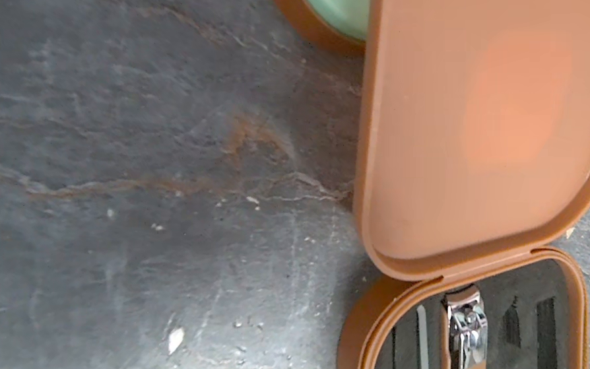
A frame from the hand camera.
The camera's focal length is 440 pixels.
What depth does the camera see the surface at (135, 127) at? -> 0.129 m
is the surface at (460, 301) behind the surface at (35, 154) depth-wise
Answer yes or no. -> yes
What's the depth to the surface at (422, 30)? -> 0.097 m
